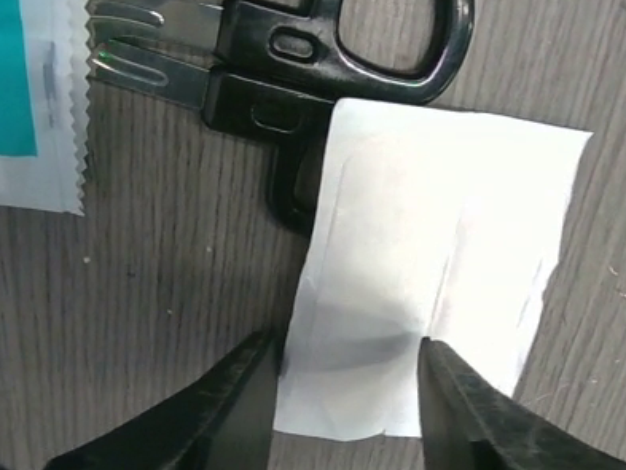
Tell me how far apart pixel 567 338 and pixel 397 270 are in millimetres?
56

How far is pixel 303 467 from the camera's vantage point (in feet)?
0.545

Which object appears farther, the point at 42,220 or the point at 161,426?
the point at 42,220

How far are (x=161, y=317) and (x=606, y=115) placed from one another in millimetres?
111

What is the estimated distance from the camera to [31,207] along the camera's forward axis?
0.126 m

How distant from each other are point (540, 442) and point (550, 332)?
8.5cm

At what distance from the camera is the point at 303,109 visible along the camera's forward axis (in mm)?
125

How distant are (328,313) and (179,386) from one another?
41 millimetres

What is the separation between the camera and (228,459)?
9.0cm

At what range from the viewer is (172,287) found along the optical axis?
0.142 meters

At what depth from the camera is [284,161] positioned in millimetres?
130

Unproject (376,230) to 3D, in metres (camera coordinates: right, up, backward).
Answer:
(0.014, 0.001, -0.137)

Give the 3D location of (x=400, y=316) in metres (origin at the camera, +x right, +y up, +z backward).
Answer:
(0.021, -0.019, -0.147)

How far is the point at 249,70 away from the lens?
123 millimetres

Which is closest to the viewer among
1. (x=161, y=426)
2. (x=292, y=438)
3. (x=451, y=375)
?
(x=161, y=426)

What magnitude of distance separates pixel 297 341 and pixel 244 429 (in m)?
0.047

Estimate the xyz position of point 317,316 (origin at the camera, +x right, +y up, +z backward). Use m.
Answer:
(0.001, -0.019, -0.145)

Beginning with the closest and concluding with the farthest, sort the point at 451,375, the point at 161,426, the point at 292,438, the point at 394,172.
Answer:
the point at 161,426 < the point at 451,375 < the point at 394,172 < the point at 292,438

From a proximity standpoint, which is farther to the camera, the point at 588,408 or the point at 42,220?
the point at 588,408

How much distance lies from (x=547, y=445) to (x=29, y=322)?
0.369ft

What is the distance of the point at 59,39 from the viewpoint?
0.108 m

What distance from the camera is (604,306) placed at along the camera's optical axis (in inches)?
6.23
